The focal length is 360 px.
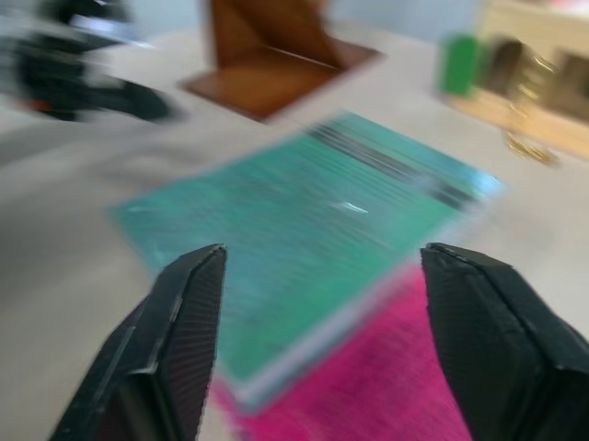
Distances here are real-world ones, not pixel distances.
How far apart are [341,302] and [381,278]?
30mm

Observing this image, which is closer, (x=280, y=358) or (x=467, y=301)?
(x=467, y=301)

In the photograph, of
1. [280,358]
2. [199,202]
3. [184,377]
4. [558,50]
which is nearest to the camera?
[184,377]

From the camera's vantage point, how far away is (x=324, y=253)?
229 millimetres

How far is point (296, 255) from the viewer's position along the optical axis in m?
0.227

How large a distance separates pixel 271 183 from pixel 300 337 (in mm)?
130

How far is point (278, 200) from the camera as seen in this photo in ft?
0.870

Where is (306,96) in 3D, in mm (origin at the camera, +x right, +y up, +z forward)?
(22, 159, 463)

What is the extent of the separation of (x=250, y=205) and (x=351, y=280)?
0.303 feet

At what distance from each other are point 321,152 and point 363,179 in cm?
4.8

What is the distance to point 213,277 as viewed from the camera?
0.292 ft

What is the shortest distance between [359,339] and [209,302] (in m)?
0.156

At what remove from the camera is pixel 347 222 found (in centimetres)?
24.9

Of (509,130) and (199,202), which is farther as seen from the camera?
(509,130)

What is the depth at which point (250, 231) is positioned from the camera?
0.795 ft

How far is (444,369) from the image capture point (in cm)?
8.4

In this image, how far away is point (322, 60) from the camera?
0.512m

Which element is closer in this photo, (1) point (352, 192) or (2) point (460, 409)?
(2) point (460, 409)

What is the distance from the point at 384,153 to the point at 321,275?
0.138m

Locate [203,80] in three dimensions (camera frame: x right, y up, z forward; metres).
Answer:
(-0.117, 0.191, 0.494)

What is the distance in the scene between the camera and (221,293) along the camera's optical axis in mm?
96

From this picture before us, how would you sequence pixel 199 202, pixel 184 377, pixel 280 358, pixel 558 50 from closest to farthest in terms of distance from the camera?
pixel 184 377 → pixel 280 358 → pixel 199 202 → pixel 558 50

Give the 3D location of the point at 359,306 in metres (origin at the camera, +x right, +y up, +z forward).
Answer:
(0.039, -0.049, 0.203)
